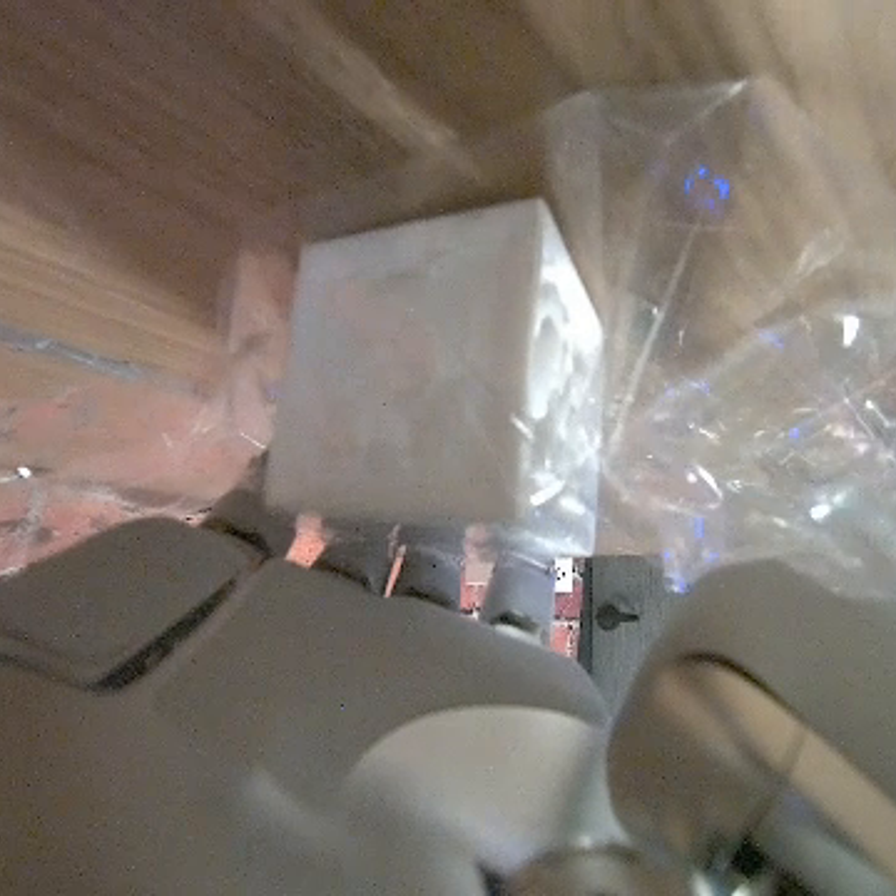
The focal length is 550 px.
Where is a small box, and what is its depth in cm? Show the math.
Position in the image: (426, 374)
Edges: (426, 523), (473, 211)
Apparent span = √((473 − 426)² + (523 − 211)²) = 316 px
True span ≈ 4.7 cm
Depth = focal length × true span ÷ apparent span = 550 × 4.7 ÷ 316 = 8.2 cm
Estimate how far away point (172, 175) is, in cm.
10.2
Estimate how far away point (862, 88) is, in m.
0.077
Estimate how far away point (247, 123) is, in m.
0.089
